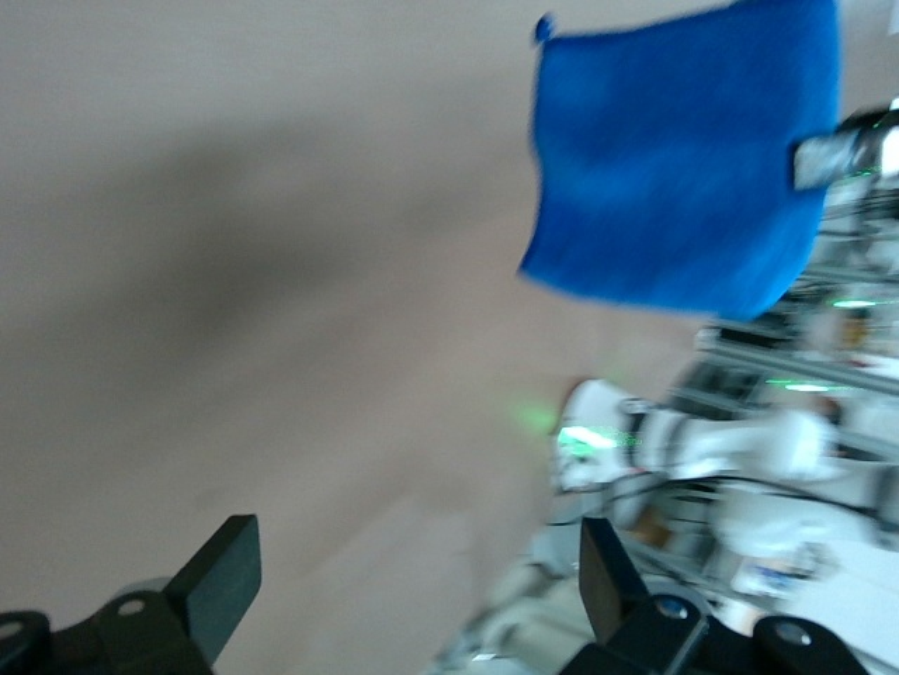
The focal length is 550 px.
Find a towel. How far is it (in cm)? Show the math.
Location: (669, 125)
Opposite edges: (534, 142), (791, 160)
Apparent size = sqrt((791 - 534)**2 + (160 - 142)**2) = 258 px
Physical size ~ 14.7 cm
Distance = focal length * physical size / apparent size = 550 * 14.7 / 258 = 31.3 cm
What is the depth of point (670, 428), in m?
0.918
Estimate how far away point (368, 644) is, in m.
0.744
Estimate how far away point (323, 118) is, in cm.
52.3
